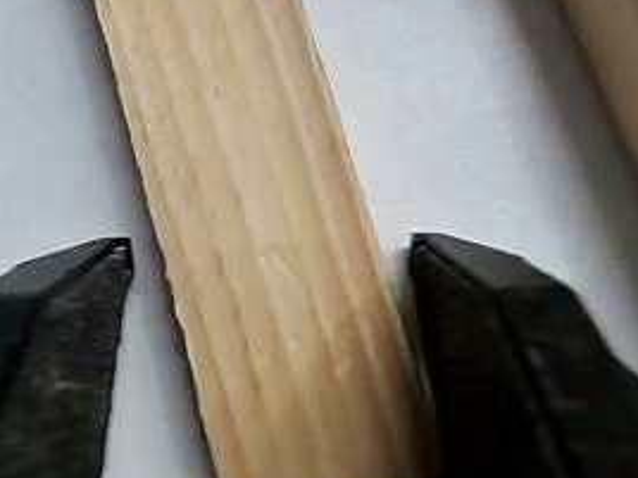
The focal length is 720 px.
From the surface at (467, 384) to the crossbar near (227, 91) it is 47 millimetres.
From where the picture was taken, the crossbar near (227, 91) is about 94 millimetres away.
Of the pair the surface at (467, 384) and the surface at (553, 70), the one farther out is the surface at (553, 70).
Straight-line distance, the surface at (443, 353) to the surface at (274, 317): 21 millimetres.
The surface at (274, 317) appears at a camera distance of 90 millimetres.
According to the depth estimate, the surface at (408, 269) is 100 millimetres from the camera.
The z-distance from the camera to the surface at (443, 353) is 88 millimetres.
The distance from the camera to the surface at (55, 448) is 71 millimetres.
